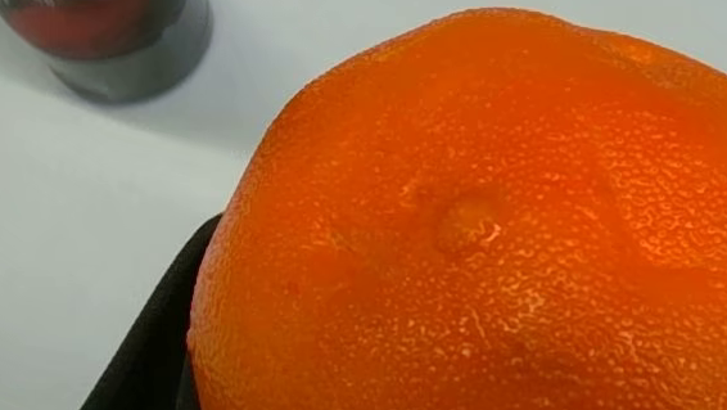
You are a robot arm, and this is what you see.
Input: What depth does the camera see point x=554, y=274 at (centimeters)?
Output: 6.5 centimeters
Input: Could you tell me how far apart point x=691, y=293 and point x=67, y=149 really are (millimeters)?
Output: 214 millimeters
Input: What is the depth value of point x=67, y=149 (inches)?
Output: 9.7 inches
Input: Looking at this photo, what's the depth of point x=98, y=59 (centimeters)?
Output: 21.0 centimeters
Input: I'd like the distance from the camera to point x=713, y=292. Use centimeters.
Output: 6.5 centimeters
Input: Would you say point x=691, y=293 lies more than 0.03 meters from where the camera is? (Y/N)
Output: Y
